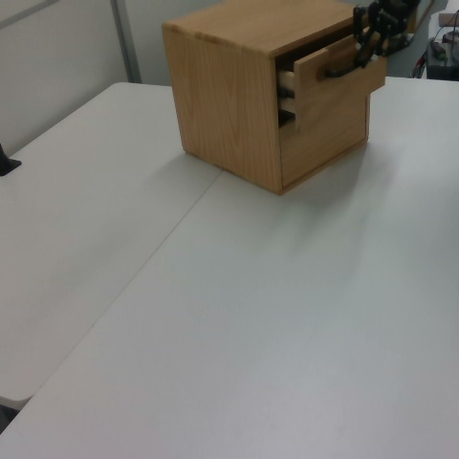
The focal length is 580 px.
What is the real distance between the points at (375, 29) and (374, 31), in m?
0.004
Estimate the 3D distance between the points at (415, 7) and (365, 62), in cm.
14.5
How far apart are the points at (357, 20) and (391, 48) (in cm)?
8.7
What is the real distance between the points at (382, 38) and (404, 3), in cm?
8.5
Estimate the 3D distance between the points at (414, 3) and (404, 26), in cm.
5.1
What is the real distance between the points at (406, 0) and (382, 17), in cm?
6.6
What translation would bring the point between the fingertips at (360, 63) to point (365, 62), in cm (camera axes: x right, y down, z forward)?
0.9, 0.3, -1.7
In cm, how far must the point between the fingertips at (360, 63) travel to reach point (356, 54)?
2.2
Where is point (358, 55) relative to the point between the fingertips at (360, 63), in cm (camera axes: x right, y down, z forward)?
-0.7, -1.0, -1.9
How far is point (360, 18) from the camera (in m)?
1.15
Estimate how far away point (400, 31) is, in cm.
112.9
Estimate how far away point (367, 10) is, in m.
1.14
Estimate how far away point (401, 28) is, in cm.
112.6
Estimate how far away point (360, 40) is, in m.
1.17
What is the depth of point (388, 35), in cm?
114.3
